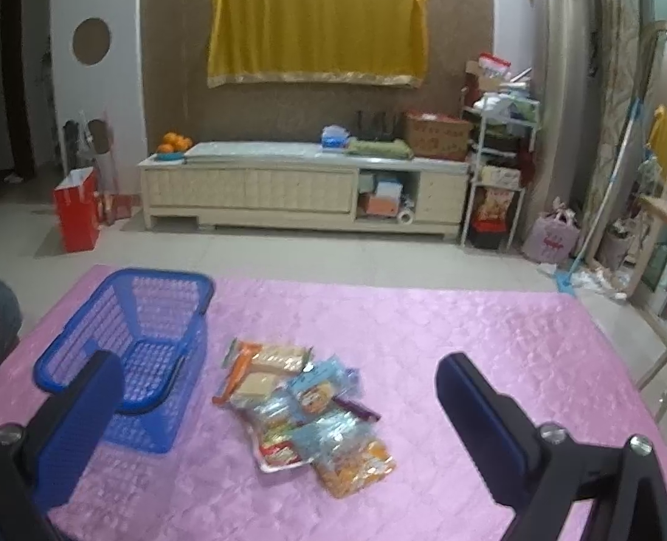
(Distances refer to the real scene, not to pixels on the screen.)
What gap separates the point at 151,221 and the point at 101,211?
0.326 meters

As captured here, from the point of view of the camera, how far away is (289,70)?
5.725 feet

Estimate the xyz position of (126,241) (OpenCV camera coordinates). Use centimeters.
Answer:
(-106.9, -14.0, 172.1)

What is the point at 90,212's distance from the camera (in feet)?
5.215

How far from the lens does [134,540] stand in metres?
0.278

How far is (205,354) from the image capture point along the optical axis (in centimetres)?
53.8

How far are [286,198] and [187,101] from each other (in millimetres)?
852

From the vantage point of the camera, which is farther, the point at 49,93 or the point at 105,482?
the point at 49,93

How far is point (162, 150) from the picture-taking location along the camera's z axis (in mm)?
1742

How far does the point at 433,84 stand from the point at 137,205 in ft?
6.398

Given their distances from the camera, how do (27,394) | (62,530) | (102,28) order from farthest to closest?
(102,28), (27,394), (62,530)

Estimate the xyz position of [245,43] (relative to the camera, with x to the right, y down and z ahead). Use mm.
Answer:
(-430, -1195, 1655)

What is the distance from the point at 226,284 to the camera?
0.726 metres

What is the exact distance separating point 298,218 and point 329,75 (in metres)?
0.781

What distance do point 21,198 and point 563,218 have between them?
12.653 feet

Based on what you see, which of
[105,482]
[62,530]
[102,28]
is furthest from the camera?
[102,28]

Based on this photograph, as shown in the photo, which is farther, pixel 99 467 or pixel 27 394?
pixel 27 394

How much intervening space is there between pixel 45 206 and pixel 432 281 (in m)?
2.614

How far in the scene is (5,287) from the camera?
688 mm

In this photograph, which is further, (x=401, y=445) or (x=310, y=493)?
(x=401, y=445)

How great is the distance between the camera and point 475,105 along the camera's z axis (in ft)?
5.314

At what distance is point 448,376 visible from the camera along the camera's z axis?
0.104 meters

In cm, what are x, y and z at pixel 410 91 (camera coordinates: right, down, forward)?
(45.1, -97.1, 186.5)
